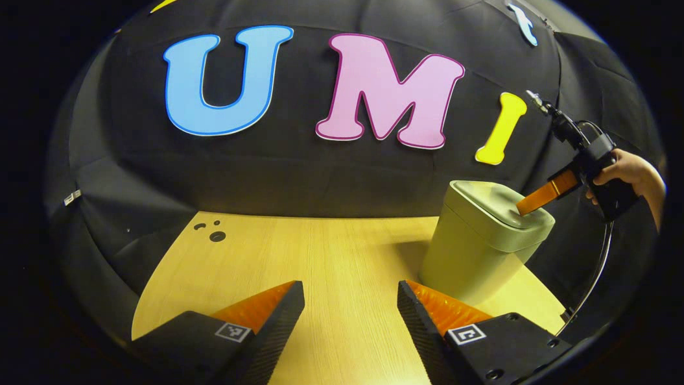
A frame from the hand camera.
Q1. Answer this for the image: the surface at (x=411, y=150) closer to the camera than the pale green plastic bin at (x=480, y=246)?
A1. No

